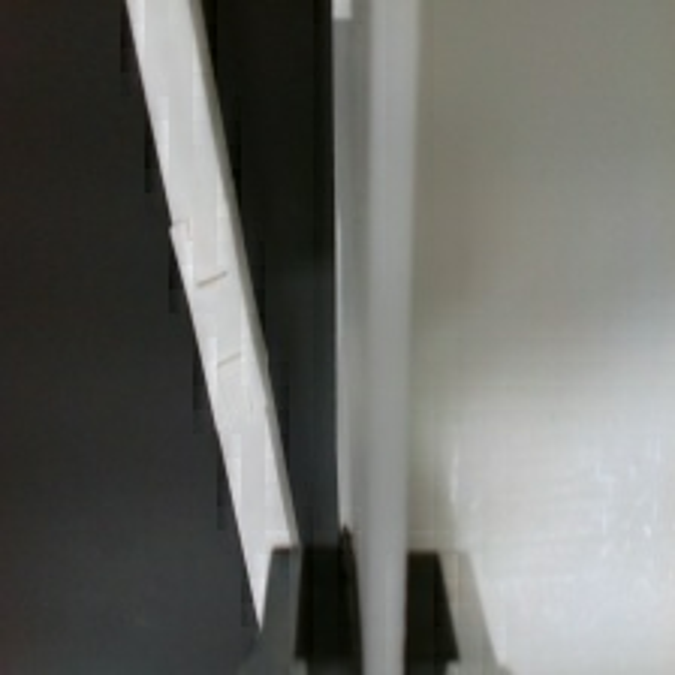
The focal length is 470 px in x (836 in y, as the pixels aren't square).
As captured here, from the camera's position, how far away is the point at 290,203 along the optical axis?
21.1cm

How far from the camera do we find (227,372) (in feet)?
0.624

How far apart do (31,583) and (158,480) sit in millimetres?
69

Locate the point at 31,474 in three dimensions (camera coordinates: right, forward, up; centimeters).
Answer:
(-14.3, 22.0, -3.7)

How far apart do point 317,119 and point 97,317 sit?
10.8 centimetres

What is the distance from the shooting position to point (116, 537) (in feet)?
0.762

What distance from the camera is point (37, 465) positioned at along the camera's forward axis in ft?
0.721

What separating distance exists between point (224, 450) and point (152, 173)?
0.236 ft

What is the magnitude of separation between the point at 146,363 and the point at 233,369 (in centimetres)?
5.3

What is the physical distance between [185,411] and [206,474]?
0.070 feet

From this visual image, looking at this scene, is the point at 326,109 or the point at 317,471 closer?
the point at 326,109

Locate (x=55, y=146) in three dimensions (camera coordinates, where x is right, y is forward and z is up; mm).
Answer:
(-116, 194, 42)

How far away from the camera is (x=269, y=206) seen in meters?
0.210

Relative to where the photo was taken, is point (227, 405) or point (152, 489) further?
point (152, 489)

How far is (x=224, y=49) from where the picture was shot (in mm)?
196

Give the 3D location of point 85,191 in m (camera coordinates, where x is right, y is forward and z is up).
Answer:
(-0.106, 0.199, 0.033)

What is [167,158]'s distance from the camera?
17.1 cm

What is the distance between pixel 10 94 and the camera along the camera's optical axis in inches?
7.38

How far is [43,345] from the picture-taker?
209 mm
